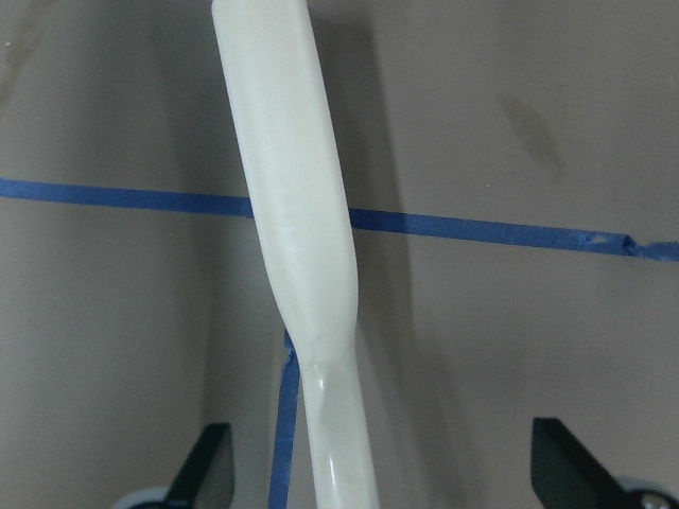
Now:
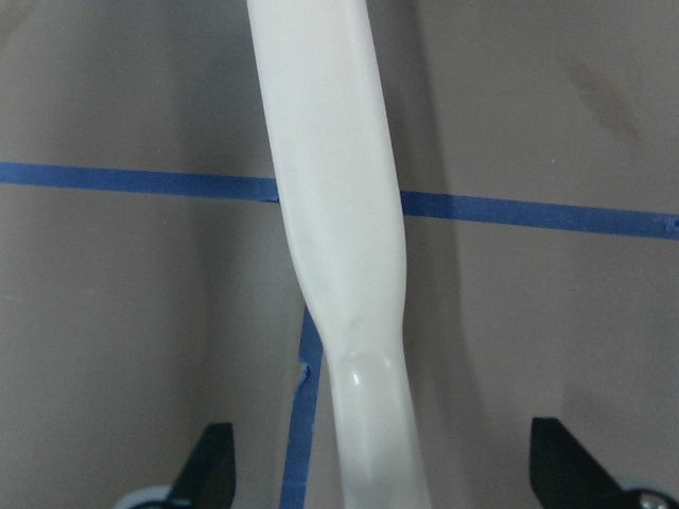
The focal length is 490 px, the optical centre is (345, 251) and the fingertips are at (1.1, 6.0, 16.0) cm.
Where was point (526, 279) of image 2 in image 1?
[466, 284]
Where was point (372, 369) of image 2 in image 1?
[333, 377]
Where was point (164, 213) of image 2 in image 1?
[168, 227]
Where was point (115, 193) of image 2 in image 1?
[125, 209]
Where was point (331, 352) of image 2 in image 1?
[302, 361]
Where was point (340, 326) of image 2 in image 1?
[307, 340]
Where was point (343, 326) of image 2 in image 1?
[309, 340]
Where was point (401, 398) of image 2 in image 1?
[355, 403]
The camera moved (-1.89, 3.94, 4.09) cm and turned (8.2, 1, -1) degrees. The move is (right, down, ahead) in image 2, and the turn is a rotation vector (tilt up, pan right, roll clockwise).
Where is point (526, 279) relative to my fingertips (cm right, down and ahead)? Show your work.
Same point in image 1: (466, 284)
Lens distortion: small
With the camera's turn undone = (466, 284) rotated by (-8.2, -1, 1) degrees = (458, 357)
Disparity in y = 357 - 279 = 78 px
Pixels from centre = 357 - 251 = 106 px
Depth = (focal length * move down - pixels from centre * move ahead) / disparity = (490 * 3.94 - 106 * 4.09) / 78 = (1930.6 - 433.54) / 78 = 1497.06 / 78 = 19.2 cm
Right of the camera = (x - centre x) * depth / focal length = (526 - 345) * 19.2 / 490 = 7.1 cm
Down from the camera = (y - centre y) * depth / focal length = (279 - 251) * 19.2 / 490 = 1.1 cm
Offset = (right, down, depth) - fingertips = (7.1, 1.1, 19.2) - (1.1, 6.0, 16.0) = (6.0, -4.9, 3.2) cm
Between the fingers? no
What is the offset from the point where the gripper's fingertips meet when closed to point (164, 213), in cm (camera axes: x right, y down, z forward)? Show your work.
Same point in image 1: (168, 227)
Lens distortion: small
With the camera's turn undone = (168, 227) rotated by (-8.2, -1, 1) degrees = (158, 294)
Disparity in y = 294 - 213 = 81 px
Pixels from centre = 294 - 251 = 43 px
Depth = (focal length * move down - pixels from centre * move ahead) / disparity = (490 * 3.94 - 43 * 4.09) / 81 = (1930.6 - 175.87) / 81 = 1754.73 / 81 = 21.7 cm
Right of the camera = (x - centre x) * depth / focal length = (164 - 345) * 21.7 / 490 = -8.0 cm
Down from the camera = (y - centre y) * depth / focal length = (213 - 251) * 21.7 / 490 = -1.7 cm
Offset = (right, down, depth) - fingertips = (-8.0, -1.7, 21.7) - (1.1, 6.0, 16.0) = (-9.1, -7.7, 5.7) cm
Between the fingers? no
